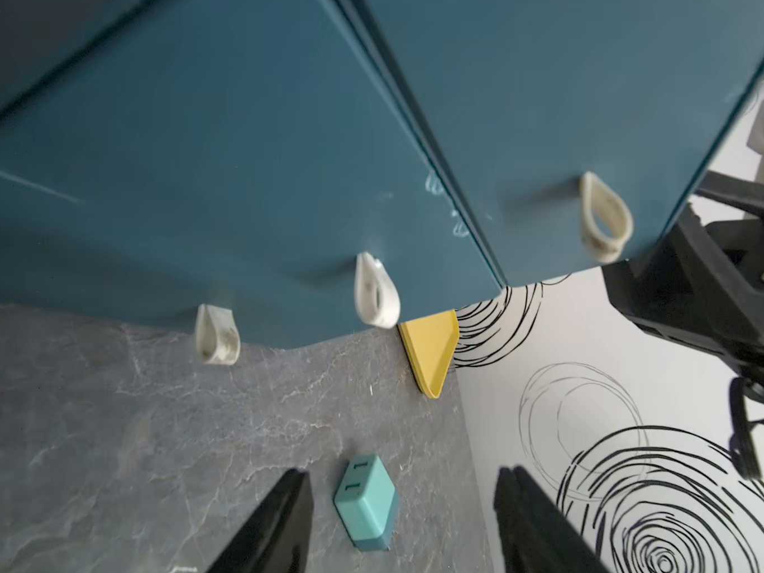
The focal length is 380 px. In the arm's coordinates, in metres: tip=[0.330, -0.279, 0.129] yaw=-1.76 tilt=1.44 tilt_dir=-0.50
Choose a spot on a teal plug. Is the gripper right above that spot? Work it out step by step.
Teal plug: at (366, 512)
Where the gripper would land: (80, 530)
Error right in the picture ≈ 0.161 m
Error up in the picture ≈ 0.036 m
Picture right, in the arm's axes = (cos(yaw), sin(yaw)) = (cos(-1.76), sin(-1.76)) = (-0.188, -0.982)
Picture up, in the arm's axes = (-sin(yaw), cos(yaw)) = (0.982, -0.188)
Move = error right × picture right + error up × picture up = 0.161 × (-0.188, -0.982) + 0.036 × (0.982, -0.188) = (0.005, -0.165) m
Target = tip + move = (0.330, -0.279) + (0.005, -0.165) = (0.335, -0.444) m
Distance to move = √(0.005² + (-0.165)²) = 0.165 m
Lined up (within 0.02 m)? 0.165 ≥ 0.02, so no
